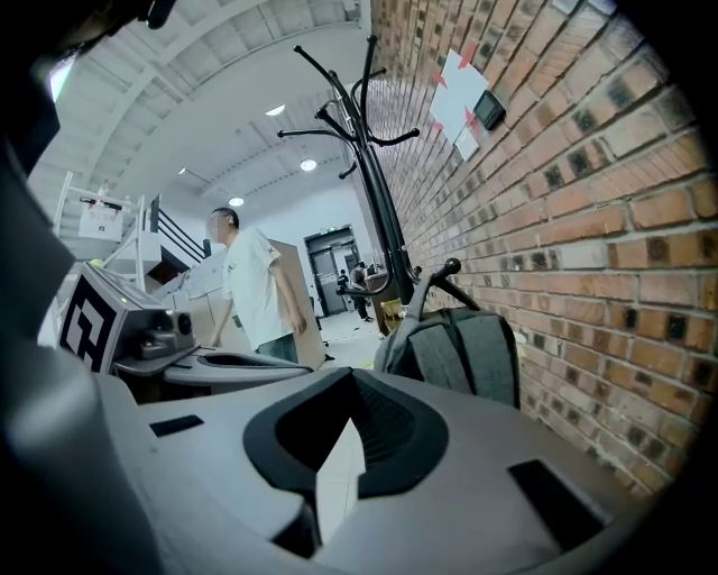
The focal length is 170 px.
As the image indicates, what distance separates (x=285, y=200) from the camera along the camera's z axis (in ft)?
16.213

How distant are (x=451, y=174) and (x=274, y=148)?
4.884 metres

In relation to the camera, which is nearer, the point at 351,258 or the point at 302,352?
the point at 302,352

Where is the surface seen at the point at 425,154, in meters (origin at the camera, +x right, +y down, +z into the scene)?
(0.340, -0.653, 0.679)

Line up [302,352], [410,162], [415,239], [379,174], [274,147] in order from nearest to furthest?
[379,174], [410,162], [415,239], [302,352], [274,147]

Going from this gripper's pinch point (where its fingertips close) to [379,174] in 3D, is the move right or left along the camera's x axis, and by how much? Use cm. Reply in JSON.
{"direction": "right", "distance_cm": 5.3}

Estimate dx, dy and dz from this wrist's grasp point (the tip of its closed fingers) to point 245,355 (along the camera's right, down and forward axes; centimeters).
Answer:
(-10.0, 1.2, 3.2)

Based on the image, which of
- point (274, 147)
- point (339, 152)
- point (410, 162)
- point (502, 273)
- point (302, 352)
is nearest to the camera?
point (502, 273)

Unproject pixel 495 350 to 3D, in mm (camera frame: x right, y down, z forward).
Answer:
(204, 94, 201)

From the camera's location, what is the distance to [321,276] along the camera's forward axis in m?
5.480

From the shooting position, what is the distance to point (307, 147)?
12.527 ft

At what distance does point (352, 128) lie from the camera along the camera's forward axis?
30.0cm

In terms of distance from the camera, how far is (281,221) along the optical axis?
4992 millimetres

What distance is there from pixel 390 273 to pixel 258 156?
17.247ft

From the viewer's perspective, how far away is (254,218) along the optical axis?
4.927 metres

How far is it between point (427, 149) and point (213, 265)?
2161mm

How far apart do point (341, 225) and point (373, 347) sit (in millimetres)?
4018

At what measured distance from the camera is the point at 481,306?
633 millimetres

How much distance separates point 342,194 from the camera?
5001mm

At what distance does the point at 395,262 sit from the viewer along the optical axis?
12.66 inches

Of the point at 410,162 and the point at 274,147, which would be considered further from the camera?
the point at 274,147

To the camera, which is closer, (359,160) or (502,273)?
(359,160)

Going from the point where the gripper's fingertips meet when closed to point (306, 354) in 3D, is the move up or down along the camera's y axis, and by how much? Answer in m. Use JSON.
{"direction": "down", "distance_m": 0.775}

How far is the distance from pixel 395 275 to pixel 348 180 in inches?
227.34

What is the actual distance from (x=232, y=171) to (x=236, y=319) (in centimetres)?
448.0

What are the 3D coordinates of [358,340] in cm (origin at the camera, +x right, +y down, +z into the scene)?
(2.7, 90.6, 277.4)

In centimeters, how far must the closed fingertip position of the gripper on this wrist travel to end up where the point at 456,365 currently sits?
18.1
